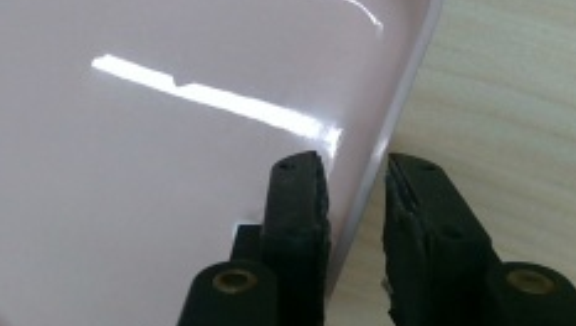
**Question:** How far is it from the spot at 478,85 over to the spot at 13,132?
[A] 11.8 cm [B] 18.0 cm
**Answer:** B

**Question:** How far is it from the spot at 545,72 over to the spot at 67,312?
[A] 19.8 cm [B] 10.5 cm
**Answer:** A

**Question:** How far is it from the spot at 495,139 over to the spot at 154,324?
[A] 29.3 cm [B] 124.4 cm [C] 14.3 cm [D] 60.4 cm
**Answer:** C

